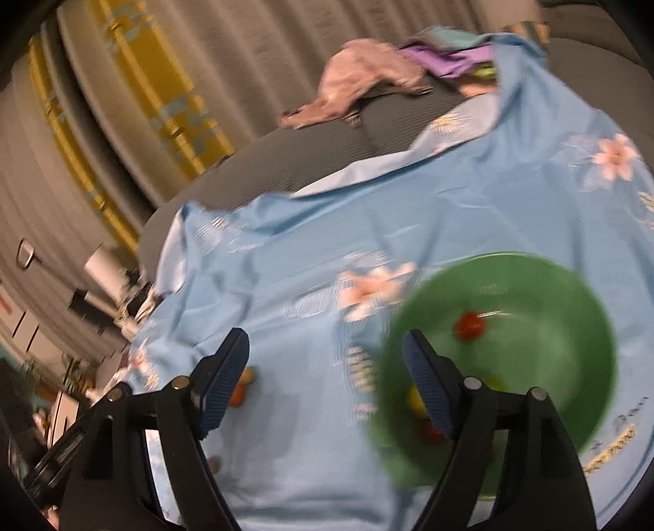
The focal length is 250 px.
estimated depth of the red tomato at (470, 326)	213mm
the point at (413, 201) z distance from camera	425mm
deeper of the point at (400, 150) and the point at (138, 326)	the point at (138, 326)
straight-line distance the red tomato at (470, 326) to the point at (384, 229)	229mm
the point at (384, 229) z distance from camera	403mm
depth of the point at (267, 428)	252mm
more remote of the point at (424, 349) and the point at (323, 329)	the point at (323, 329)
